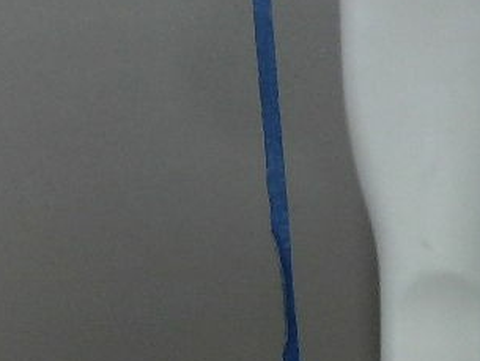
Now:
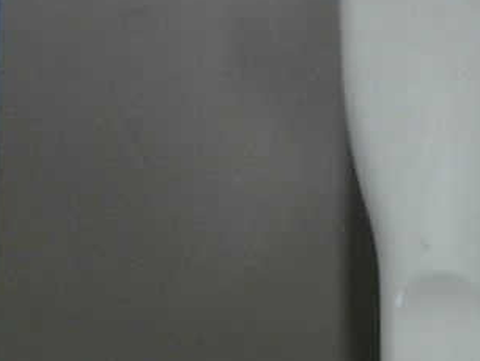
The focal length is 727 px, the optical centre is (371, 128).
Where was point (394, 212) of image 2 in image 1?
moved
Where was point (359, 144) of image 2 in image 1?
moved
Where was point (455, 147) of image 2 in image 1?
moved
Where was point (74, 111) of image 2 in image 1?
[368, 272]
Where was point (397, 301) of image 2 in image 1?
moved
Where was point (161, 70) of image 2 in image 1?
hidden
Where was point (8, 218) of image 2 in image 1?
out of view
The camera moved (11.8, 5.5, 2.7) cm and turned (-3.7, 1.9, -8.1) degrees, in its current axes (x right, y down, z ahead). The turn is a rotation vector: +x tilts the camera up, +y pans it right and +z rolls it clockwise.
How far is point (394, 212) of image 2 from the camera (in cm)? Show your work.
In image 1: it moved, so can't triangulate
Depth ≈ 15.5 cm
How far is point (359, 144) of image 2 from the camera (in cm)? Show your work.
In image 1: it moved, so can't triangulate
Depth ≈ 15.8 cm
